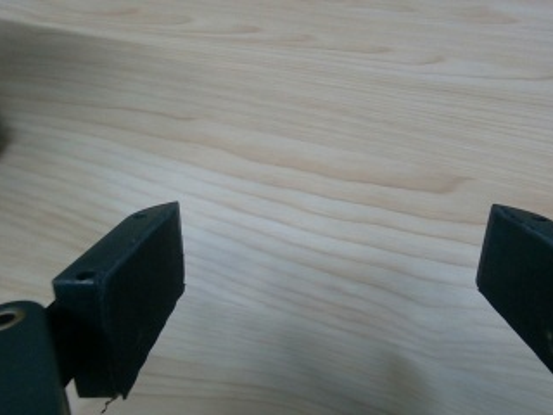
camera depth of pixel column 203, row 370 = 0.12 m
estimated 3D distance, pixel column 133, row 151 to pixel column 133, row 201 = 0.03 m
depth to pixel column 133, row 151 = 0.18 m
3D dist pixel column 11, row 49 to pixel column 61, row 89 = 0.06 m
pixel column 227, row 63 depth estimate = 0.22 m
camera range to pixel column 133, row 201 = 0.16 m
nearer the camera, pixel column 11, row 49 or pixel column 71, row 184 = Pixel column 71, row 184
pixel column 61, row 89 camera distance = 0.21 m
